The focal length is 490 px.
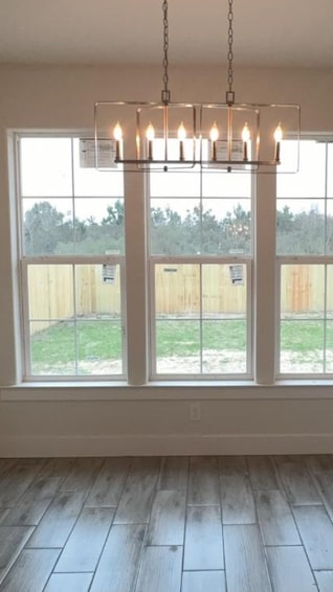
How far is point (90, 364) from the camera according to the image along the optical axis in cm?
362

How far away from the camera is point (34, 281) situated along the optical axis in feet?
12.0

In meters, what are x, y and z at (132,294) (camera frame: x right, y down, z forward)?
(-0.22, -0.01, 3.49)

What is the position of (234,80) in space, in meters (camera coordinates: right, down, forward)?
(0.46, -1.42, 3.24)

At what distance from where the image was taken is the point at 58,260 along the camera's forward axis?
3607 mm

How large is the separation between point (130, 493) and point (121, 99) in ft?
8.25

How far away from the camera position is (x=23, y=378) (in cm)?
366

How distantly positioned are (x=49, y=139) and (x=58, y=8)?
1059 millimetres

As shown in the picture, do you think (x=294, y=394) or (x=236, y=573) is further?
(x=294, y=394)

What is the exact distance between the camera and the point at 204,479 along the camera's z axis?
122 inches

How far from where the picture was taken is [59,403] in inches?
139

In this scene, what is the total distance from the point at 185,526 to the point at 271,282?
1.67 m

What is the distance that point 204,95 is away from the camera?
3.30 metres

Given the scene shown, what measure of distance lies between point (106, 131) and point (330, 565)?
292 centimetres

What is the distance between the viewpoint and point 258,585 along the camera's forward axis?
209 cm

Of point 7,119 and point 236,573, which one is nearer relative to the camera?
point 236,573

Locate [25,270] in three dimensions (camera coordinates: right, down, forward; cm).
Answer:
(-98, -18, 364)

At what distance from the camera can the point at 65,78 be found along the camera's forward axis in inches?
133

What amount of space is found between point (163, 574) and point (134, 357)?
1544 mm

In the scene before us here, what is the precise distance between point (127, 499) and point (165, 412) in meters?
0.72
